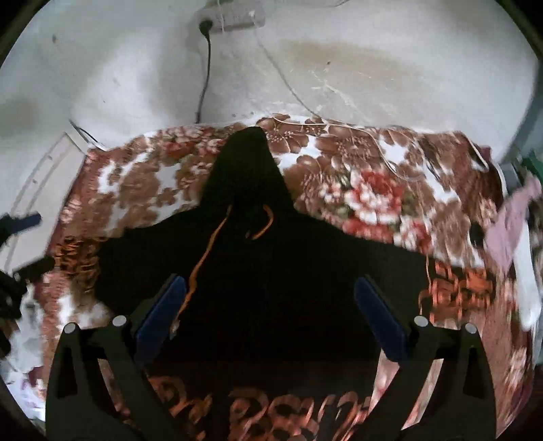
**Question:** For this image, determine the depth of the flowered blanket at (367, 189). Give it in meters. Roughly is fine. Leave out the unit.
**Answer:** 0.54

**Question:** The spot at pixel (128, 280) and the spot at pixel (210, 147): how much farther off is the second one in meters? Roughly is fine. Leave out the unit.
**Answer:** 0.21

**Question:** Give the 3D distance separating the pale wall at (339, 68) and the flowered blanket at (367, 189). Give it in meters. Roughly is fine. Leave out the unit.
**Answer:** 0.37

